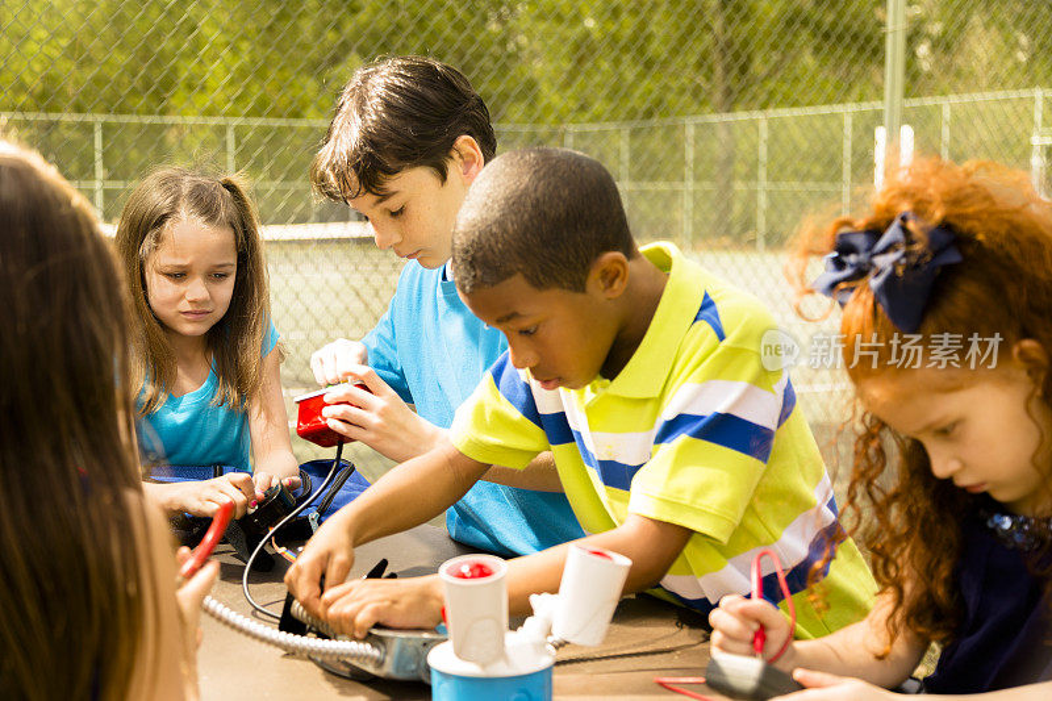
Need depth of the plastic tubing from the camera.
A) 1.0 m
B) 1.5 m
B) 1.5 m
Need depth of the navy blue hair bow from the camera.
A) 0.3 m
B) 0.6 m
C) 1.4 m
C) 1.4 m
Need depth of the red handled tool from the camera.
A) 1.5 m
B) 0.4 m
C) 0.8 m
A) 1.5 m
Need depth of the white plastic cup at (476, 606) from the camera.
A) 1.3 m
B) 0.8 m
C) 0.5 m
A) 1.3 m
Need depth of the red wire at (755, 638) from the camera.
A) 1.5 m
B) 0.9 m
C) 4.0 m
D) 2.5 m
A) 1.5 m
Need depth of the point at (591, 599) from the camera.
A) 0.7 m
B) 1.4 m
B) 1.4 m
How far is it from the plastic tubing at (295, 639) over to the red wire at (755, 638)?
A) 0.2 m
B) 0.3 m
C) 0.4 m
C) 0.4 m
